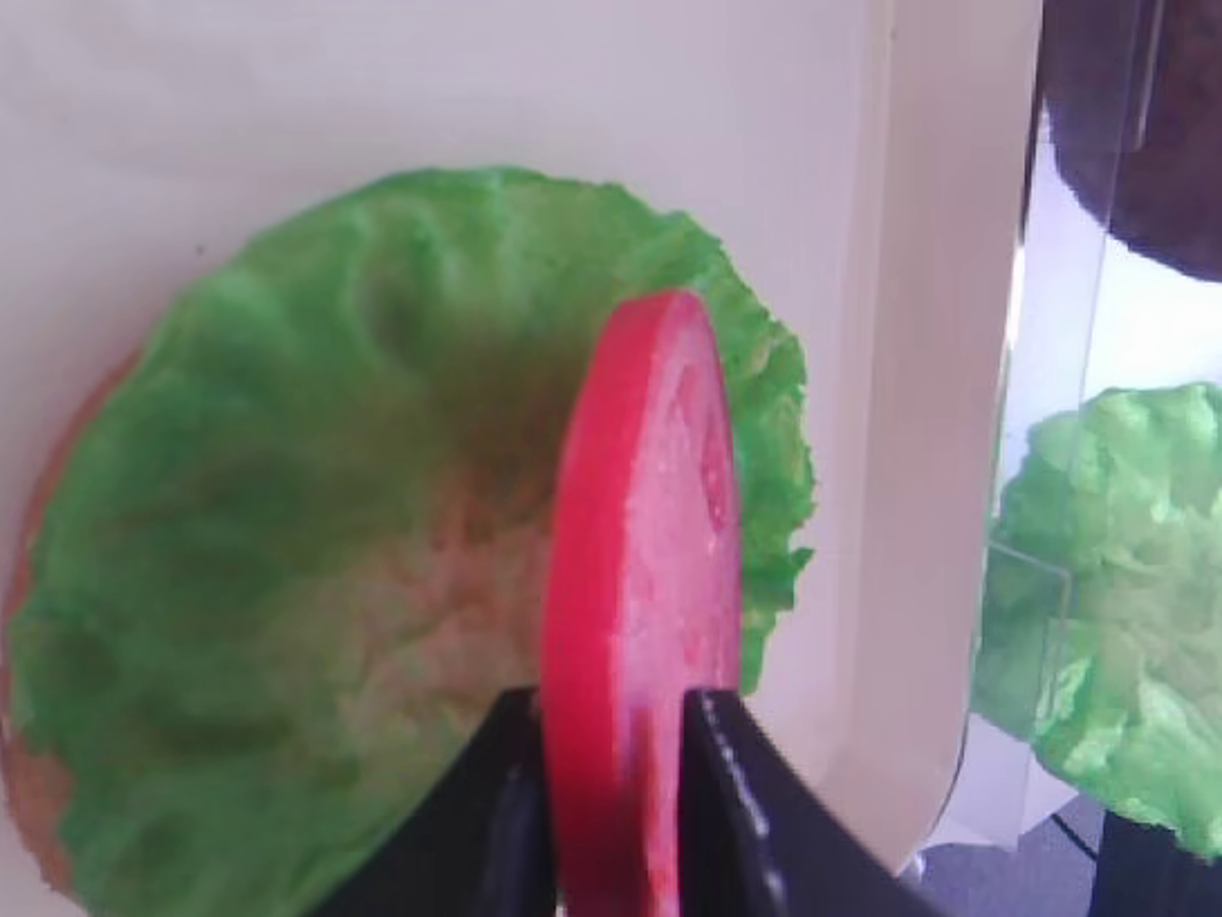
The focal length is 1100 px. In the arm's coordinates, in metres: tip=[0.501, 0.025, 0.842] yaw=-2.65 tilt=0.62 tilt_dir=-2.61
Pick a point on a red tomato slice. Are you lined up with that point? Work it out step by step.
Red tomato slice: pixel (644, 619)
Going straight down, the gripper lands at: (454, 604)
Offset right in the image ~ -0.005 m (measured in the arm's xy plane; from this camera angle, the point appears right of the landing spot)
Offset up in the image ~ 0.020 m
Image right, in the arm's axes = (cos(yaw), sin(yaw)) = (cos(-2.65), sin(-2.65)) = (-0.882, -0.472)
Image up, in the arm's axes = (-sin(yaw), cos(yaw)) = (0.472, -0.882)
Move = offset right * image right + offset up * image up = -0.005 * (-0.882, -0.472) + 0.020 * (0.472, -0.882) = (0.014, -0.015) m
New position = tip + move = (0.501, 0.025) + (0.014, -0.015) = (0.515, 0.010) m
Distance to move = sqrt(0.014**2 + (-0.015)**2) = 0.021 m
Lined up (within 0.02 m)? 0.021 >= 0.02, so no
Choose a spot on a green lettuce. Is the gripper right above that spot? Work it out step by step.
Green lettuce: pixel (301, 619)
Going straight down, the gripper lands at: (454, 604)
Offset right in the image ~ -0.020 m
Offset up in the image ~ 0.004 m
Image right, in the arm's axes = (cos(yaw), sin(yaw)) = (cos(-2.65), sin(-2.65)) = (-0.882, -0.472)
Image up, in the arm's axes = (-sin(yaw), cos(yaw)) = (0.472, -0.882)
Move = offset right * image right + offset up * image up = -0.020 * (-0.882, -0.472) + 0.004 * (0.472, -0.882) = (0.020, 0.006) m
New position = tip + move = (0.501, 0.025) + (0.020, 0.006) = (0.521, 0.031) m
Distance to move = sqrt(0.020**2 + 0.006**2) = 0.021 m
Lined up (within 0.02 m)? 0.021 >= 0.02, so no
